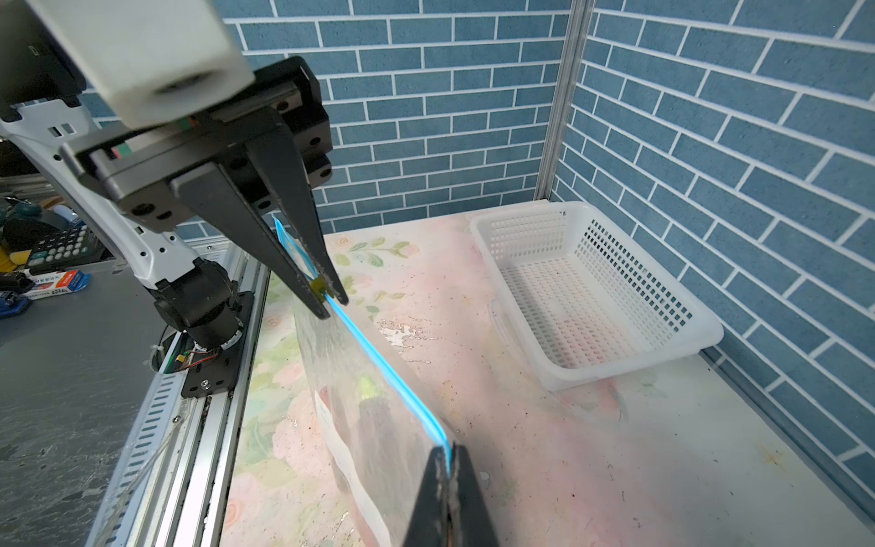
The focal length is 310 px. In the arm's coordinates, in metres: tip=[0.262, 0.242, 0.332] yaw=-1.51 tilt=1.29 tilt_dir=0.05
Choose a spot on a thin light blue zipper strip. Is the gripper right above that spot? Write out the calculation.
Thin light blue zipper strip: at (405, 394)
Going straight down, the gripper lands at: (441, 463)
Gap right in the image ~ -0.011 m
Gap up in the image ~ 0.012 m
Image right, in the arm's axes = (cos(yaw), sin(yaw)) = (cos(-1.51), sin(-1.51)) = (0.061, -0.998)
Image up, in the arm's axes = (-sin(yaw), cos(yaw)) = (0.998, 0.061)
Move = gap right * image right + gap up * image up = -0.011 * (0.061, -0.998) + 0.012 * (0.998, 0.061) = (0.011, 0.012) m
Goal = tip + move = (0.262, 0.242) + (0.011, 0.012) = (0.273, 0.254) m
Length of the move = sqrt(0.011**2 + 0.012**2) = 0.016 m
Lined up (within 0.02 m)? 0.016 < 0.02, so yes
